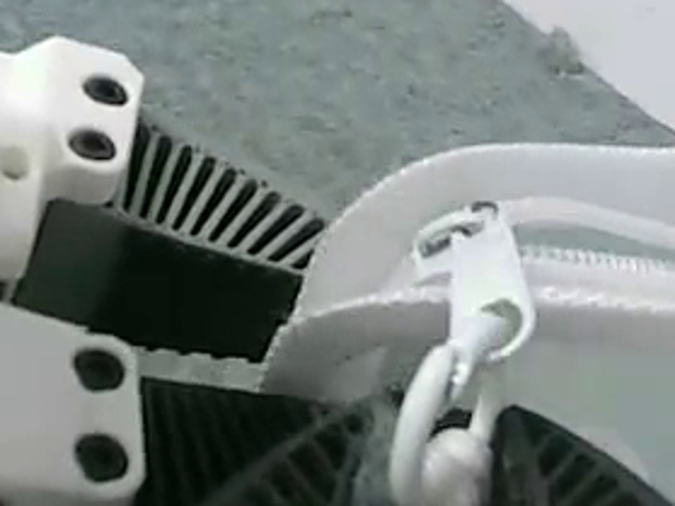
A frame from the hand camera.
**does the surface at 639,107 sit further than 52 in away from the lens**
No

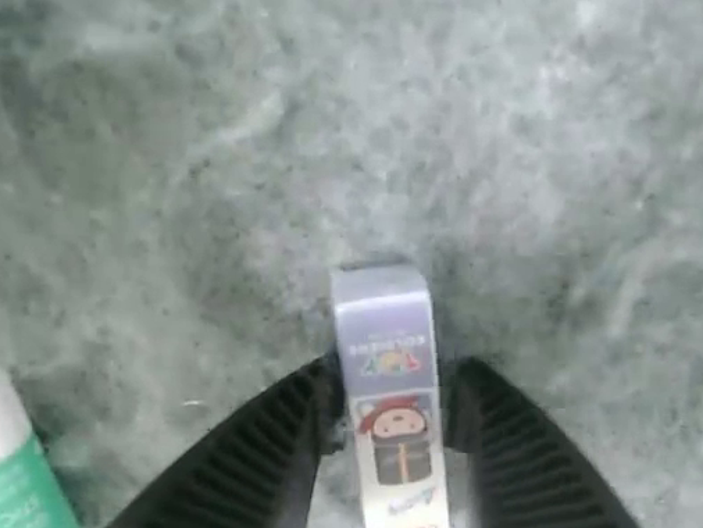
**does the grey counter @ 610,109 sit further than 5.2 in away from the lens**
No

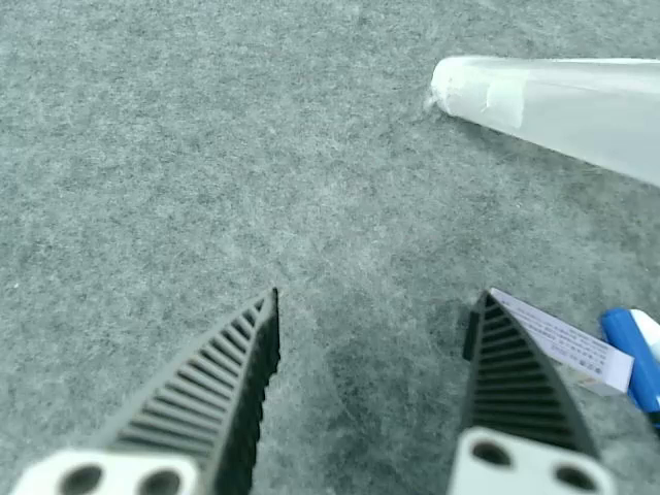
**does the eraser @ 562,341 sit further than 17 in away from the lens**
No

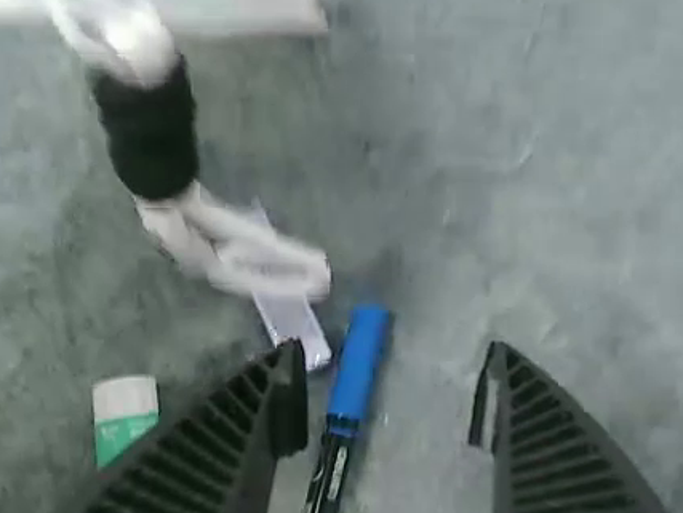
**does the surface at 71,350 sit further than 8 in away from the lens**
Yes

